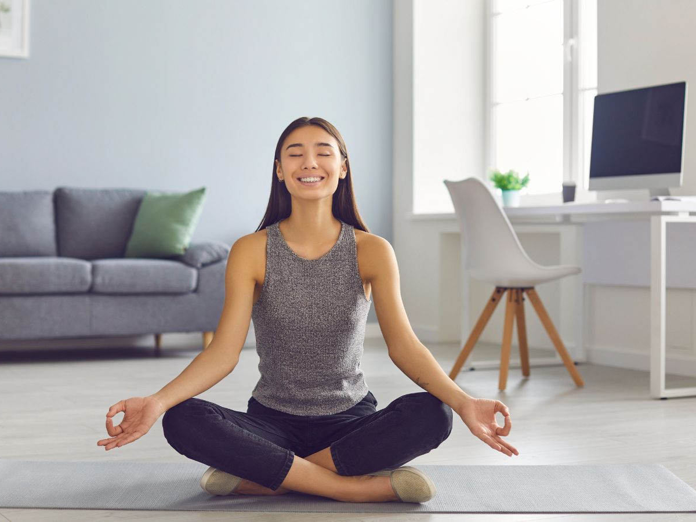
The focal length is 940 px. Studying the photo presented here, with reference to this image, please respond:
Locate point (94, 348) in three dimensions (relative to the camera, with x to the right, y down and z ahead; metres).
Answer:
(-1.30, 0.45, 4.84)

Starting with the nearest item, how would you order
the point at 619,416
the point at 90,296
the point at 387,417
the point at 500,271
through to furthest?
the point at 387,417, the point at 619,416, the point at 500,271, the point at 90,296

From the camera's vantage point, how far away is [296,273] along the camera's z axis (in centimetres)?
186

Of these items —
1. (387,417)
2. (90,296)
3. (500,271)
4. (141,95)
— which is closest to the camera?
(387,417)

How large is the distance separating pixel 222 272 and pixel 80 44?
148 centimetres

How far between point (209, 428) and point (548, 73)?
12.1 feet

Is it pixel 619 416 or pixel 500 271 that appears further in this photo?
pixel 500 271

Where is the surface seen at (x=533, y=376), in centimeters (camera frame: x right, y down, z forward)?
(73, 45, 371)

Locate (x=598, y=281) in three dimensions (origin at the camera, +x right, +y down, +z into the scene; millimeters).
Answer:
(1107, 88, 4171)

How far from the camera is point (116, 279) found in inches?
168

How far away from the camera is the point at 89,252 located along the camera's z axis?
4.71 meters

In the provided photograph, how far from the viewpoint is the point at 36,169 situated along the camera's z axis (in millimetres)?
4828

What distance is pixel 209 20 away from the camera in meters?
5.18

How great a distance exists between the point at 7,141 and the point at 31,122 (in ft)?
0.50

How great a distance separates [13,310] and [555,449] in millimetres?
2671

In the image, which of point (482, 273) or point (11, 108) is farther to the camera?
point (11, 108)

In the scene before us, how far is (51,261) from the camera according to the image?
4219 millimetres

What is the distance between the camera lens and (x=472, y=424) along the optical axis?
1.60 meters

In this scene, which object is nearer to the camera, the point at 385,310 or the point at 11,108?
the point at 385,310

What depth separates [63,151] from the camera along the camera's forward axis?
4.88 m

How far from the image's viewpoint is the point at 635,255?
397cm

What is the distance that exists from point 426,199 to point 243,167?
1.05 meters

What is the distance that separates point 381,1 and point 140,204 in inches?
76.4
